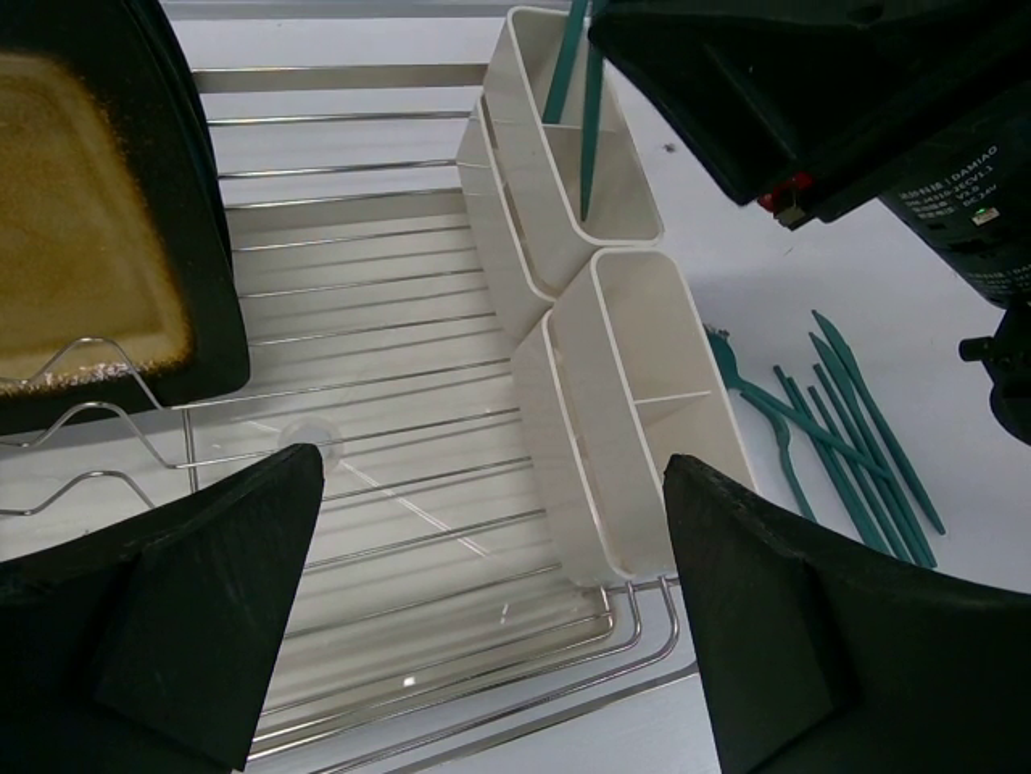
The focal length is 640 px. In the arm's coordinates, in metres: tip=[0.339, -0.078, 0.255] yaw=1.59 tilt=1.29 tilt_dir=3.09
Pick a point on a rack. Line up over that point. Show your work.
Rack: at (438, 603)
Going straight down, the gripper lands at: (412, 574)
Offset right in the image ≈ 0.016 m
Offset up in the image ≈ -0.015 m
Image right, in the arm's axes = (cos(yaw), sin(yaw)) = (cos(1.59), sin(1.59)) = (-0.019, 1.000)
Image up, in the arm's axes = (-sin(yaw), cos(yaw)) = (-1.000, -0.019)
Move = offset right * image right + offset up * image up = 0.016 * (-0.019, 1.000) + (-0.015) * (-1.000, -0.019) = (0.015, 0.016) m
Goal = tip + move = (0.339, -0.078) + (0.015, 0.016) = (0.354, -0.062) m
Distance to move = sqrt(0.015^2 + 0.016^2) = 0.022 m
Lined up to begin with (within 0.02 m)? 0.022 >= 0.02, so no
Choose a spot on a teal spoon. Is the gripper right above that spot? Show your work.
Teal spoon: at (854, 455)
Going straight down, the gripper lands at: (412, 574)
Offset right in the image ≈ 0.317 m
Offset up in the image ≈ 0.095 m
Image right, in the arm's axes = (cos(yaw), sin(yaw)) = (cos(1.59), sin(1.59)) = (-0.019, 1.000)
Image up, in the arm's axes = (-sin(yaw), cos(yaw)) = (-1.000, -0.019)
Move = offset right * image right + offset up * image up = 0.317 * (-0.019, 1.000) + 0.095 * (-1.000, -0.019) = (-0.101, 0.315) m
Goal = tip + move = (0.339, -0.078) + (-0.101, 0.315) = (0.238, 0.237) m
Distance to move = sqrt((-0.101)^2 + 0.315^2) = 0.331 m
Lined up (within 0.02 m)? 0.331 >= 0.02, so no
